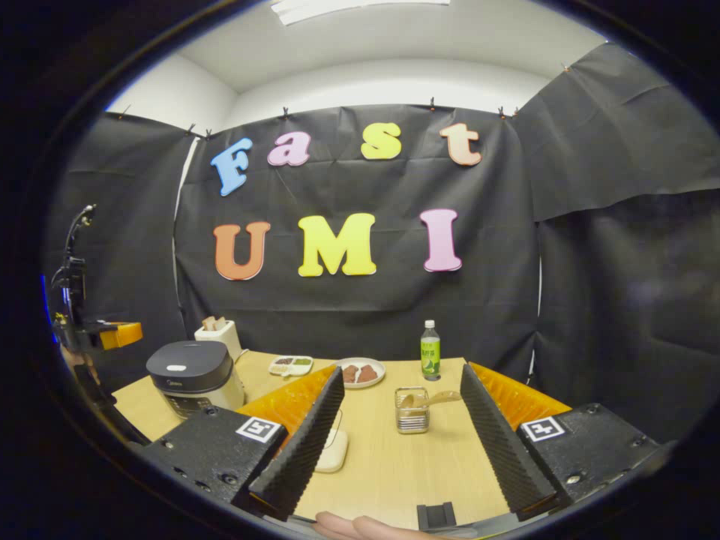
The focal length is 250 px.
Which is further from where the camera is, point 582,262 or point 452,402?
point 582,262

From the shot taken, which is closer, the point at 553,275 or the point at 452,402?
the point at 452,402

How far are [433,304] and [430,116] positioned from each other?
1.126 m

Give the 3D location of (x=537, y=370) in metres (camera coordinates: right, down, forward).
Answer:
(0.806, 0.543, 0.801)

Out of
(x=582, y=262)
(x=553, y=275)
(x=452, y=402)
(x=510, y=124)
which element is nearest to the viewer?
(x=452, y=402)

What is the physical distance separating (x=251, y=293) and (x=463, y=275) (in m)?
0.934

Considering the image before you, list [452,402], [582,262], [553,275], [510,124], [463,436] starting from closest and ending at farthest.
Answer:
[463,436] → [452,402] → [582,262] → [553,275] → [510,124]

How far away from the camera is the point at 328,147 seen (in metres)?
1.062

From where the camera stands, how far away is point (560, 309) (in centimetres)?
71.0

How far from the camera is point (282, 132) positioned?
1068mm

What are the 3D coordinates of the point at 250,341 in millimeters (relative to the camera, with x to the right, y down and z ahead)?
(-516, 360, 977)

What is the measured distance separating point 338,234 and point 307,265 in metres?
0.211

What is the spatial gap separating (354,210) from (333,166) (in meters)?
0.281

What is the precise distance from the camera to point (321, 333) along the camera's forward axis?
1042 millimetres

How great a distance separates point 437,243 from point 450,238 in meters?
0.061

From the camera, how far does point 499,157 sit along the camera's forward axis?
928mm

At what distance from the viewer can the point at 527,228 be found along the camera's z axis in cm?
88.1

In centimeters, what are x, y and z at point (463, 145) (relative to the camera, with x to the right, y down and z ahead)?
(49.4, -73.0, 98.4)

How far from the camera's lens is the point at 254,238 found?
103.6 centimetres

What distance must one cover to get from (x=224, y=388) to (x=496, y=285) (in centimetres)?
105.7

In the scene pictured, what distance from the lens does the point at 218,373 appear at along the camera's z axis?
414 millimetres

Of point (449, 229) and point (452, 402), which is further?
point (449, 229)

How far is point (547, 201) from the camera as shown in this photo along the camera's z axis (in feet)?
2.508
